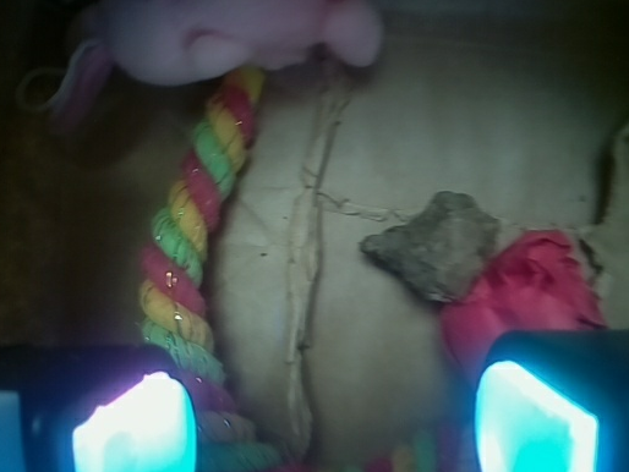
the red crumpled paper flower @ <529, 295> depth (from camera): 0.116 metres
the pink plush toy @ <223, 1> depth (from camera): 0.107 metres
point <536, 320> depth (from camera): 0.112 metres
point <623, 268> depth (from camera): 0.147 metres
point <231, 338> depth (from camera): 0.147 metres
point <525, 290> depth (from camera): 0.117 metres
